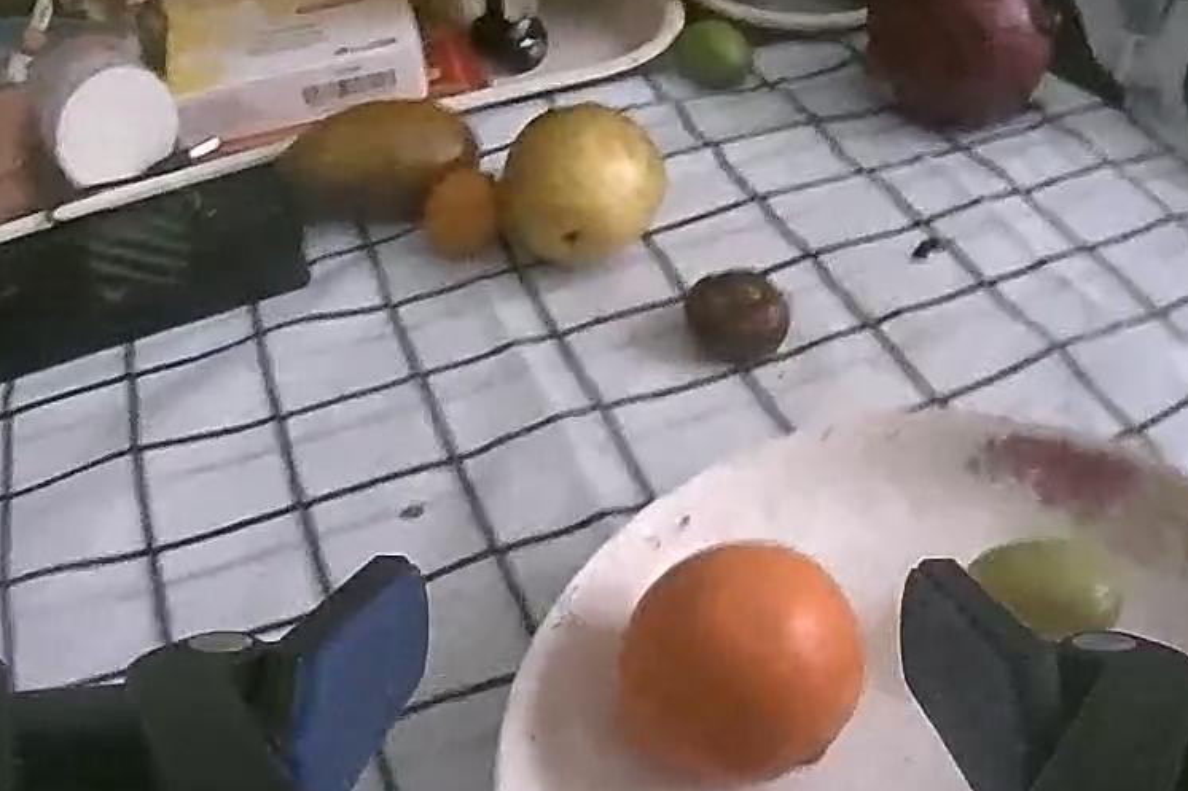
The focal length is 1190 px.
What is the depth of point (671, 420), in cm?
35.1
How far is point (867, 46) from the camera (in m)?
0.48
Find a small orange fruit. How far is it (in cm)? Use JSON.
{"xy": [457, 212], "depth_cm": 40.4}
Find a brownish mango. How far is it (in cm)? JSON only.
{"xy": [378, 156], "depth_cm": 41.6}
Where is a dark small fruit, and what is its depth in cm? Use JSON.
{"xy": [736, 315], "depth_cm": 36.4}
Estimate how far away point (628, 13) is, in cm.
54.4
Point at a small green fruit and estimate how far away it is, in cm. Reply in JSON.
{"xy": [1051, 586], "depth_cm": 26.1}
